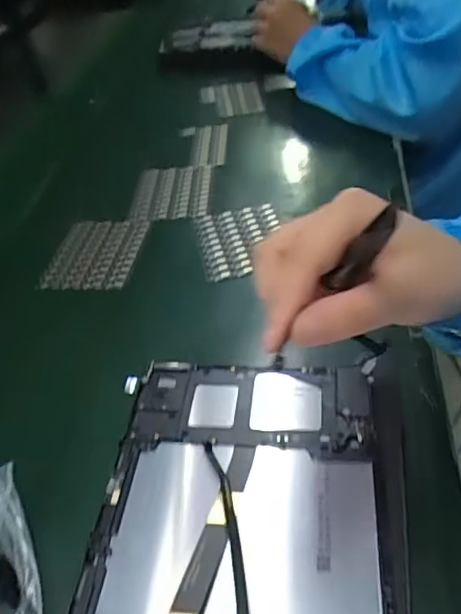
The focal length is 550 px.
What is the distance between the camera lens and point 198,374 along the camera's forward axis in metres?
0.358

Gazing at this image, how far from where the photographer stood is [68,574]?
23.94 inches

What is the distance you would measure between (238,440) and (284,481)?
0.036 meters

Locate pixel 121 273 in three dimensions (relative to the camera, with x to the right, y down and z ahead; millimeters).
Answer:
(-95, -29, 483)

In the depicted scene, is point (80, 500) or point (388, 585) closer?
point (388, 585)

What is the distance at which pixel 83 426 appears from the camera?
0.615 m

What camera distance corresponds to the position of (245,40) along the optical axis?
2.556ft

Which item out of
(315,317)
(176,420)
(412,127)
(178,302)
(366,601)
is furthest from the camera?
(412,127)

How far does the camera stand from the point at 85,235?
52.7 cm

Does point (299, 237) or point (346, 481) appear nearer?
point (299, 237)

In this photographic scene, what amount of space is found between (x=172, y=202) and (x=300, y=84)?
0.740ft

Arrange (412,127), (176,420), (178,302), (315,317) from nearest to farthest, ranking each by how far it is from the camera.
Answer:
(315,317) → (176,420) → (178,302) → (412,127)

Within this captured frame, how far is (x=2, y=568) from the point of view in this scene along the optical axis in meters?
0.297

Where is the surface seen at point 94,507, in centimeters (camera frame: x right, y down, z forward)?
(-15.2, 22.5, 62.3)

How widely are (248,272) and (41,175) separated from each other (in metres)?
0.717

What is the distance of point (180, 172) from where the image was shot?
61.0cm

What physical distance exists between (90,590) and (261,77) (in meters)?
0.677

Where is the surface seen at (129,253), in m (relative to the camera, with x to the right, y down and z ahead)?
(-0.092, -0.049, 0.502)

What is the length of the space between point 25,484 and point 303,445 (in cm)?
41.9

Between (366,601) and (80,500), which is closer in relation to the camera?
(366,601)

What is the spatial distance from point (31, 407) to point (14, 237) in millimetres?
662

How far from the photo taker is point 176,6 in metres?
1.063

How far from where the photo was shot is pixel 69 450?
0.618 m
